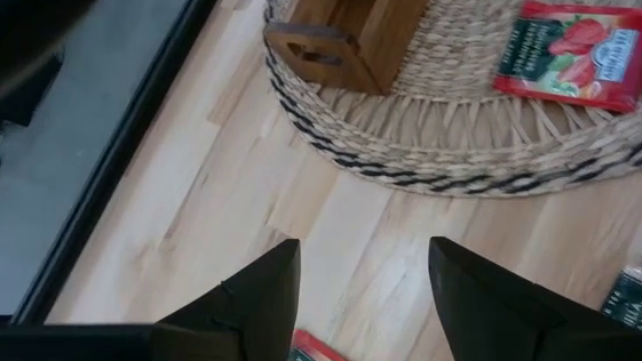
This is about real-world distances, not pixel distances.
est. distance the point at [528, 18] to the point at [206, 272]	0.30 m.
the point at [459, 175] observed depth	0.23 m.
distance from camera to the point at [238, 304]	0.07 m.
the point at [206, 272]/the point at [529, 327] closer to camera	The point at [529, 327].
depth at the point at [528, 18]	0.24 m.
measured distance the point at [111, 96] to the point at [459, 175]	2.16 m.
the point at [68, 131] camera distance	2.07 m.
